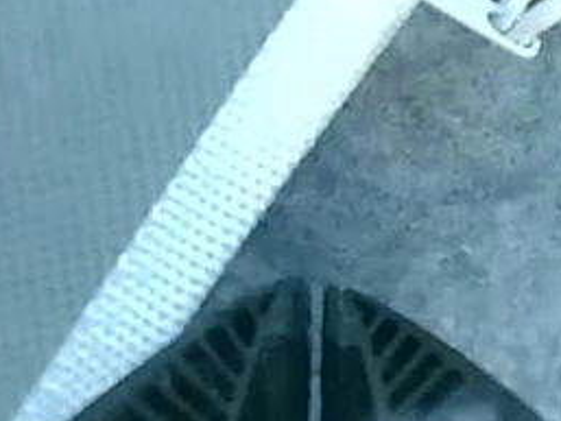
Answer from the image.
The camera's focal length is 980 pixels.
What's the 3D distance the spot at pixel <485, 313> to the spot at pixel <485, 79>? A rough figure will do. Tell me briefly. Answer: approx 33 millimetres
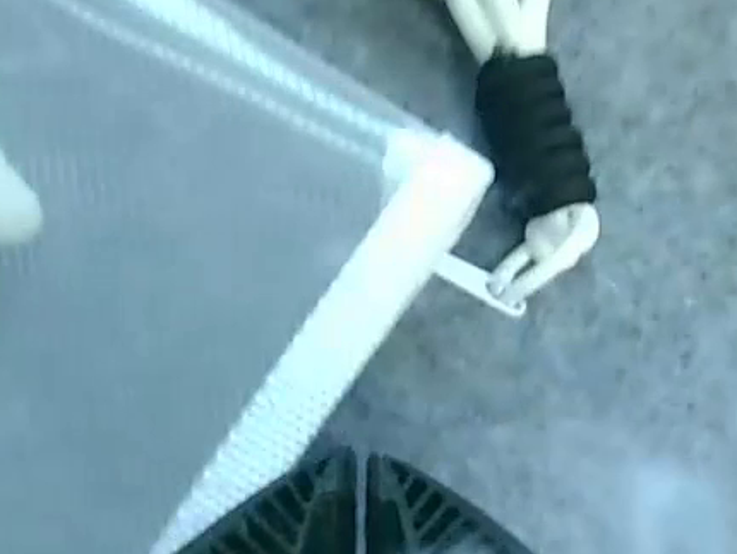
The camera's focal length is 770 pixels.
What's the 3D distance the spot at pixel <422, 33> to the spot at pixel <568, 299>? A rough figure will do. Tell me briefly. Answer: approx 67 millimetres
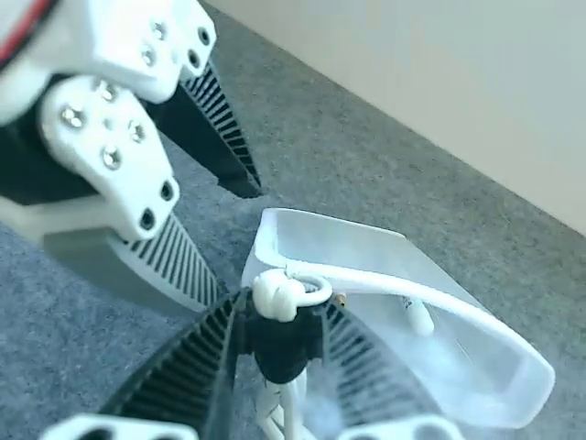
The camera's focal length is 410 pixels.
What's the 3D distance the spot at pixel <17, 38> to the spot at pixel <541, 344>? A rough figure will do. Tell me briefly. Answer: approx 398 millimetres
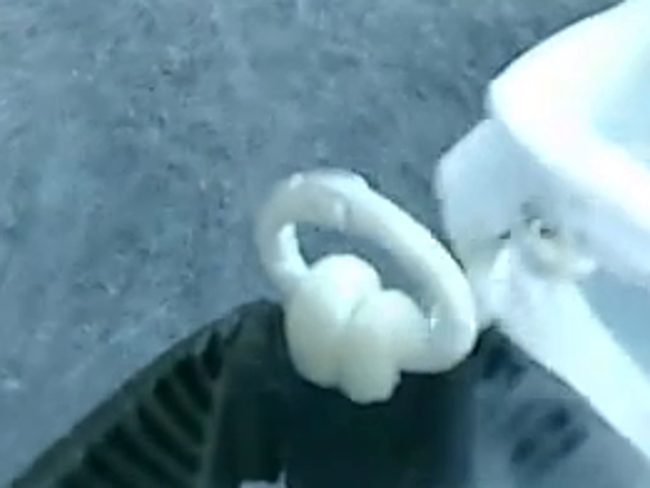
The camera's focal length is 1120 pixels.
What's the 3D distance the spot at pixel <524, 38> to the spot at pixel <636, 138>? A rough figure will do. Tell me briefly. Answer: approx 43 millimetres
